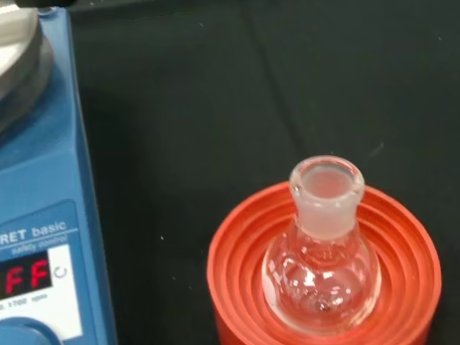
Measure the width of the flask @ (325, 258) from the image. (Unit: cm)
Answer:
Close to 4.0 cm.
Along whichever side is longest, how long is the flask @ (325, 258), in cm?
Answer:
Estimated 7.1 cm.
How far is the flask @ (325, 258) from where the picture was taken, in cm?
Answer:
23.0 cm.
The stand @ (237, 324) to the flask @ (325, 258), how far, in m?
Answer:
Roughly 0.042 m in a straight line.
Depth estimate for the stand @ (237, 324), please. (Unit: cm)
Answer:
I'd say 23.3 cm.
